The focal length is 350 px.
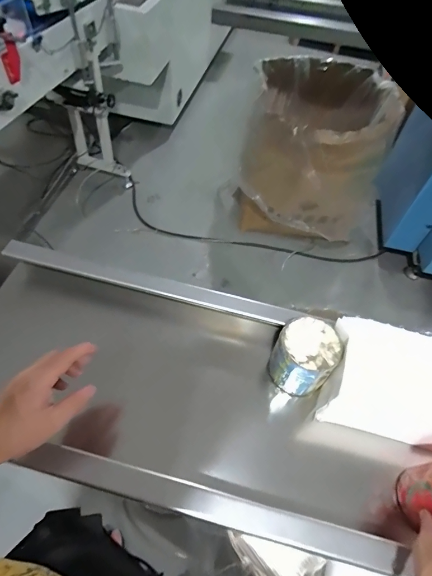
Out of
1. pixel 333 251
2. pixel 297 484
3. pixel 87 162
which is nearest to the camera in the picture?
pixel 297 484

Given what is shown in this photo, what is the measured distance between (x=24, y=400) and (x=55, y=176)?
80.29 inches

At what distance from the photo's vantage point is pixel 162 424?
590 millimetres

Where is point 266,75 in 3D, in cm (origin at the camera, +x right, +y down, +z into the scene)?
(24.3, -101.9, 168.9)

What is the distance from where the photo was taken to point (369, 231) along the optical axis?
6.313 ft

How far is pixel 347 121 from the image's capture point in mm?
1805

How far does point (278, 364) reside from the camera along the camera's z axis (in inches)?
20.17

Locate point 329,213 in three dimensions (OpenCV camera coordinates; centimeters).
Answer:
(54.6, -35.7, 169.5)

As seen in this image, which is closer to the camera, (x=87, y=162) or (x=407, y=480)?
(x=407, y=480)

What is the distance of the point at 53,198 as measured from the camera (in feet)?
6.897

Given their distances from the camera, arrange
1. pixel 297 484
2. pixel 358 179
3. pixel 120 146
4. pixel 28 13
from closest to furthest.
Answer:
pixel 297 484 < pixel 28 13 < pixel 358 179 < pixel 120 146

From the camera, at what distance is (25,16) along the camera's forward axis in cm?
125.7

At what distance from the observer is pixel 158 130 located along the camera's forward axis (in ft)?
8.682

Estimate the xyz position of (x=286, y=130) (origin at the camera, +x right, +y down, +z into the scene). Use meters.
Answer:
(0.281, -0.631, 1.410)

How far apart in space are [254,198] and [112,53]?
102.1 centimetres

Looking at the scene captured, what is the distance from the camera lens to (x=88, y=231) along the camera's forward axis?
1889mm

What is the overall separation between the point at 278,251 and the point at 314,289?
311 mm

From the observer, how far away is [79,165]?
213.3cm

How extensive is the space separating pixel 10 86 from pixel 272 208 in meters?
1.133

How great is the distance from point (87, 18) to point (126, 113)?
31.94 inches

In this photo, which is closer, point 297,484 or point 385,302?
point 297,484

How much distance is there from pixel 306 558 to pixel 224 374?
0.381 m

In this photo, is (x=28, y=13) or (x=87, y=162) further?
(x=87, y=162)
